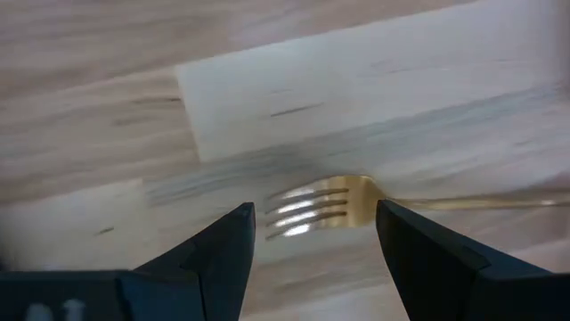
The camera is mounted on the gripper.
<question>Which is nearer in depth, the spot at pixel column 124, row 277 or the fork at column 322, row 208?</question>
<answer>spot at pixel column 124, row 277</answer>
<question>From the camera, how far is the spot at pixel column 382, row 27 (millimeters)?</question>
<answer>124</answer>
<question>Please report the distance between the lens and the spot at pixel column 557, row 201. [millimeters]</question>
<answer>155</answer>
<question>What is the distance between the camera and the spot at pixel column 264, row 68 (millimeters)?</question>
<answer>123</answer>
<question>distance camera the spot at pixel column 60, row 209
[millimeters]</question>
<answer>130</answer>
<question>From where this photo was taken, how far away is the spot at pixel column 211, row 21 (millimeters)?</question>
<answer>117</answer>
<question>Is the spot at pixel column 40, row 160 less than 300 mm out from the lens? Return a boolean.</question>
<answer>true</answer>
